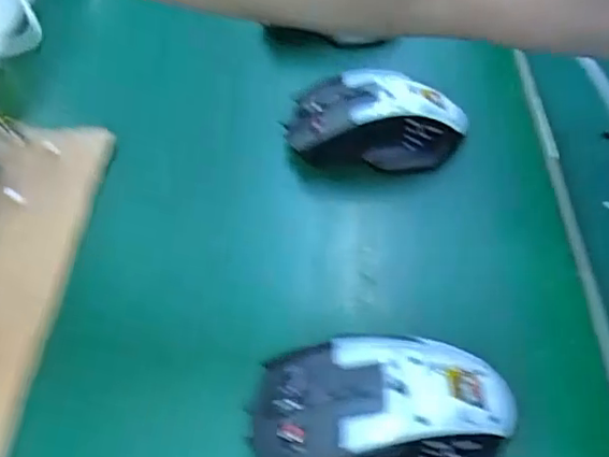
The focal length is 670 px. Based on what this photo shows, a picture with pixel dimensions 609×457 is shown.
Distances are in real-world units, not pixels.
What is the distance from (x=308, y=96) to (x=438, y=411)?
0.774ft

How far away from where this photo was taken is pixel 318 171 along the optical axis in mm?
435

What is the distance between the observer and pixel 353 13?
0.264 metres

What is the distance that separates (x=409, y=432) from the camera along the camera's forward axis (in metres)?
0.273

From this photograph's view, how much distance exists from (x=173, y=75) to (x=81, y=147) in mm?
131

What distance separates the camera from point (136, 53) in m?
0.551

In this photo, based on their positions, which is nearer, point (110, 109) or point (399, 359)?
point (399, 359)

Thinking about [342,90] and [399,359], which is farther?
[342,90]

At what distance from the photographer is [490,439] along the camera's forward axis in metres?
0.283

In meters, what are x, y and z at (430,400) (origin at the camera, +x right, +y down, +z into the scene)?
(0.054, 0.074, 0.286)

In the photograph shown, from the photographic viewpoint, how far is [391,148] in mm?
419

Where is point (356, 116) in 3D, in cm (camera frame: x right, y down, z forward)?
(3.2, -6.9, 41.0)

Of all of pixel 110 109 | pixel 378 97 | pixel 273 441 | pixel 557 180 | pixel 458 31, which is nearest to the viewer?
pixel 458 31

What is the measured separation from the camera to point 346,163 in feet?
1.406

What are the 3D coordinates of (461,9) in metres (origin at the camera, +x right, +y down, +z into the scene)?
(0.059, -0.082, 0.244)

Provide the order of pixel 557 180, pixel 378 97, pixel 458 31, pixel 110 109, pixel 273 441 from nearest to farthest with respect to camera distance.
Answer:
1. pixel 458 31
2. pixel 273 441
3. pixel 557 180
4. pixel 378 97
5. pixel 110 109

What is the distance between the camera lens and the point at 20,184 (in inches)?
17.14

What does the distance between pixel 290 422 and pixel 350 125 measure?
19.2cm

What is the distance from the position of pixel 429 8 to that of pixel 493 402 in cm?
17.5

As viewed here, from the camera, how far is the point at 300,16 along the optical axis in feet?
0.897

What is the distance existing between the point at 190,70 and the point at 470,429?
0.374m

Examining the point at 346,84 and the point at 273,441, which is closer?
the point at 273,441
